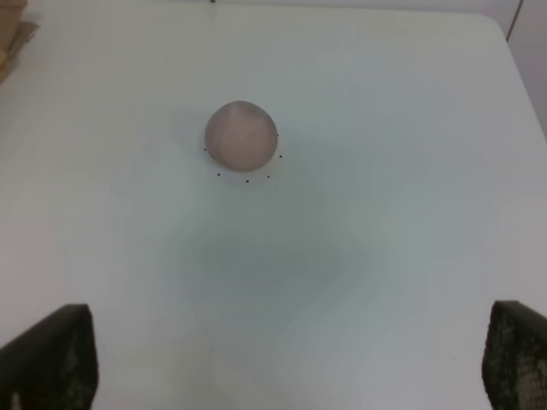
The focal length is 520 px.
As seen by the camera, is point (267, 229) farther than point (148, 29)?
No

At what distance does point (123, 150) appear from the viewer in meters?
0.513

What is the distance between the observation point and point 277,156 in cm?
52.0

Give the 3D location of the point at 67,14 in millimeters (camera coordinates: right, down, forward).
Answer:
(-260, -240, 659)

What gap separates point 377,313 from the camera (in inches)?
16.28

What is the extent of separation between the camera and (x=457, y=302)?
0.424 meters

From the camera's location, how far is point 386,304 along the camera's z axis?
41.9 centimetres

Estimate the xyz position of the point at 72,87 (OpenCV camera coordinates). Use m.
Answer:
(-0.220, -0.128, 0.569)

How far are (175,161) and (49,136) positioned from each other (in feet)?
0.423

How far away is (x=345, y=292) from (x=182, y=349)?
136mm

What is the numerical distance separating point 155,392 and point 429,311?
0.714ft

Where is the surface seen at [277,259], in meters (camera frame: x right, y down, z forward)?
(0.002, 0.045, 0.441)

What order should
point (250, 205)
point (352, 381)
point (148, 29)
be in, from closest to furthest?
point (352, 381), point (250, 205), point (148, 29)

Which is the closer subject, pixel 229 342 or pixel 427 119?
pixel 229 342

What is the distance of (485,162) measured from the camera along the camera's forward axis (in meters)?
0.531

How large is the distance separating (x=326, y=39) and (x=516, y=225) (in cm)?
32.8

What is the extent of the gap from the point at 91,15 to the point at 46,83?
13.9 cm

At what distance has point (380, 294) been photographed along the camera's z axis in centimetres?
42.5

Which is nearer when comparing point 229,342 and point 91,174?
point 229,342

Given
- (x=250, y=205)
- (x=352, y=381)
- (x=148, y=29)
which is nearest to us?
(x=352, y=381)

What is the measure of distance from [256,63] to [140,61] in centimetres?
13.4

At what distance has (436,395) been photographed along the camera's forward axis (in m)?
0.375

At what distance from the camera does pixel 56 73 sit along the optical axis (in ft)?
1.914
